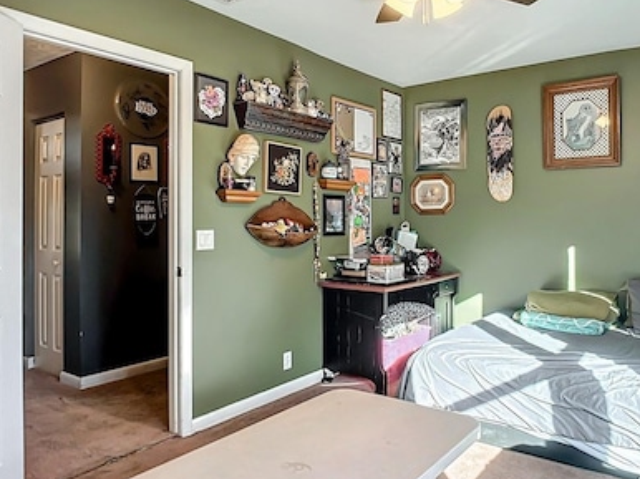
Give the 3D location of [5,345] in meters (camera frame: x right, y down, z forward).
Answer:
(-1.28, 0.43, 2.29)

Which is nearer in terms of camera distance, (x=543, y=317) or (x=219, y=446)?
(x=219, y=446)

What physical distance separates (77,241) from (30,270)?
845 millimetres

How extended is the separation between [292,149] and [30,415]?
2359 mm

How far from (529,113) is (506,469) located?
263 centimetres

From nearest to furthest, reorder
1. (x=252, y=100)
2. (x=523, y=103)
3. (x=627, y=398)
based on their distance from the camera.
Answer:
(x=627, y=398) < (x=252, y=100) < (x=523, y=103)

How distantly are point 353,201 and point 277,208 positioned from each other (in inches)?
33.1

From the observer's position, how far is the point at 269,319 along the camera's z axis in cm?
347

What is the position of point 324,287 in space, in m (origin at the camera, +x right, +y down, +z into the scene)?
(0.05, 0.35, 3.82)

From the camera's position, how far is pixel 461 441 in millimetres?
1793

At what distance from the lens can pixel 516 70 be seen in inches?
151

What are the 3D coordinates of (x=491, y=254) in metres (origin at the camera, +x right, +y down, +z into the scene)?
(1.44, 0.12, 4.05)

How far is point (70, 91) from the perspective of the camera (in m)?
4.06

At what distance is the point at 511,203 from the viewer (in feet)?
12.9

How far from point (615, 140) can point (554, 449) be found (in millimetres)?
2214

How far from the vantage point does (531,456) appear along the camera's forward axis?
2576mm

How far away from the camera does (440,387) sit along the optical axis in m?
2.83

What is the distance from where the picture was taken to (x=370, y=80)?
4.22 m

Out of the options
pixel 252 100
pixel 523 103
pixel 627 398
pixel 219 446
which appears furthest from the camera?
pixel 523 103

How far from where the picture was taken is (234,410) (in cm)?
326

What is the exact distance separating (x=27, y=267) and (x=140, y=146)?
1.43 metres

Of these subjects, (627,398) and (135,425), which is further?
(135,425)

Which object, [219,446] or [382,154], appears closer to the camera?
[219,446]
